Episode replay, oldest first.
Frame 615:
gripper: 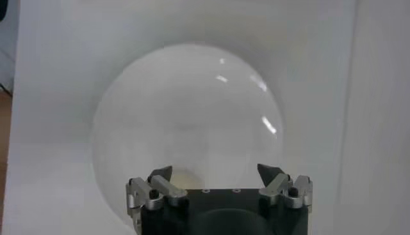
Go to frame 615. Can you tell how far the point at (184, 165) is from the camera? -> The camera depth at the point at (184, 165) is 13.4 inches.
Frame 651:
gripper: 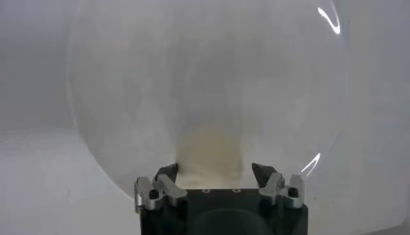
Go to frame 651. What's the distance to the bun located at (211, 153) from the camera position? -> The z-distance from the camera to the bun located at (211, 153) is 9.5 inches.
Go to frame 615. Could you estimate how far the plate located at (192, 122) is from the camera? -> The z-distance from the camera to the plate located at (192, 122) is 13.5 inches.
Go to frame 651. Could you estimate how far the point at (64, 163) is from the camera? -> From the lens, the point at (64, 163) is about 8.3 inches away.
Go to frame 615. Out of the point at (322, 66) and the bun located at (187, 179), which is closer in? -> The point at (322, 66) and the bun located at (187, 179) differ in depth, and the closer of them is the bun located at (187, 179).
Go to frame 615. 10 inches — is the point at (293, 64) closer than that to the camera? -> no
